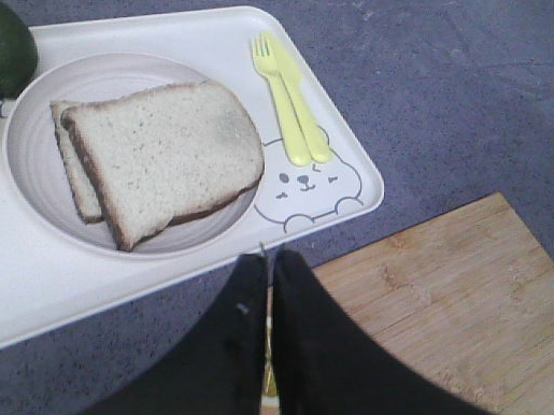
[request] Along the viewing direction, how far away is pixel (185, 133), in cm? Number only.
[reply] 39.1
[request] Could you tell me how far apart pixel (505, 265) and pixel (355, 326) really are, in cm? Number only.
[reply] 43.6
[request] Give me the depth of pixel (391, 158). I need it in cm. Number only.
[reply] 52.3
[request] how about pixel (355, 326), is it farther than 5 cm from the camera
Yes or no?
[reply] Yes.
